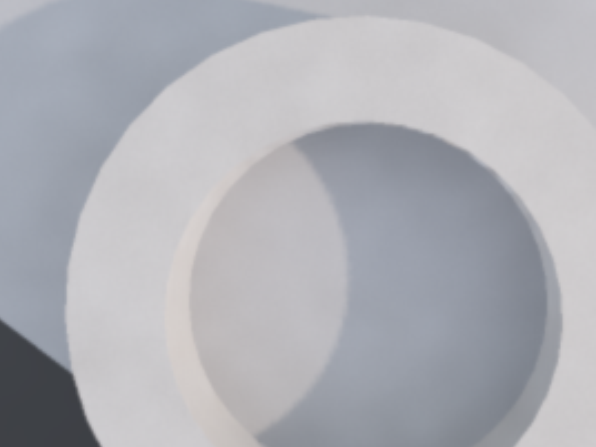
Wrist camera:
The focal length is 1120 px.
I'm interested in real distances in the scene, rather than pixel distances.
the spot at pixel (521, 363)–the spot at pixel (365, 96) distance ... 6.8 cm
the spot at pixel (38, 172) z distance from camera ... 24.2 cm
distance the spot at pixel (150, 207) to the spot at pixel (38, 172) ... 3.7 cm
